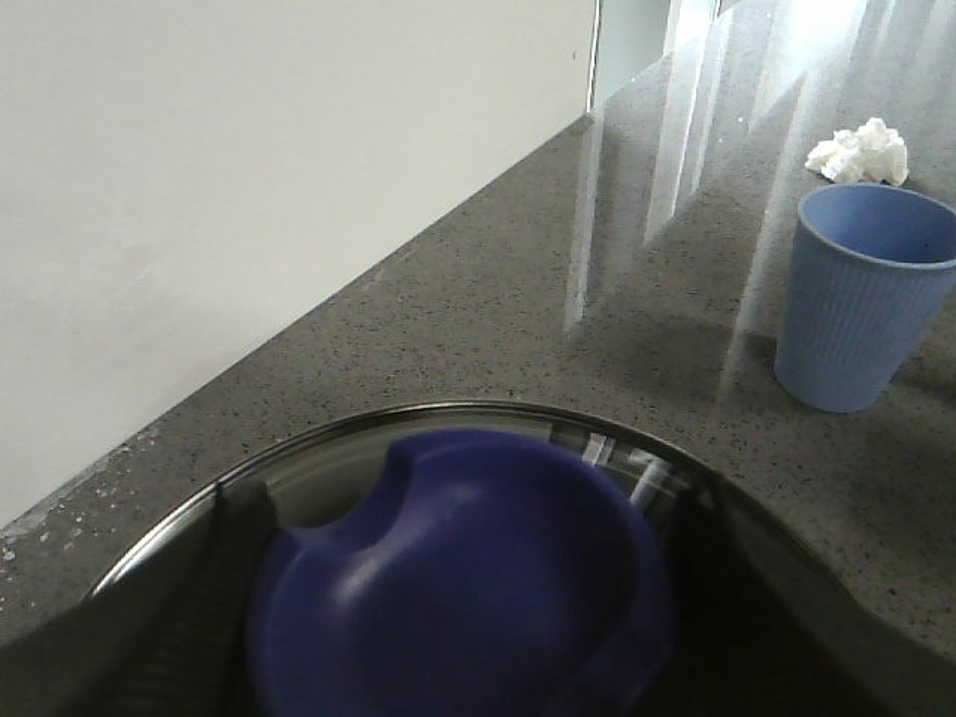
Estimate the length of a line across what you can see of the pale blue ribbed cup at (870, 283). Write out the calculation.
True size ≈ 12.2 cm
Edge pixels: (851, 411), (886, 185)
Apparent size = √((886 - 851)² + (411 - 185)²) = 229 px
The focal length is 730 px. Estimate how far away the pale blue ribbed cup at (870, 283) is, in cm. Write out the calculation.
Distance from the camera = focal length · true size / apparent size = 730 · 12.2 / 229 = 38.9 cm
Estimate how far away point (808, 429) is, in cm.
39.1
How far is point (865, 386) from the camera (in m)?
0.397
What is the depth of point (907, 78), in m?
0.792
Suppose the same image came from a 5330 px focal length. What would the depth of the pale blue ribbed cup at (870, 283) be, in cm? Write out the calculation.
Distance from the camera = focal length · true size / apparent size = 5330 · 12.2 / 229 = 284.0 cm
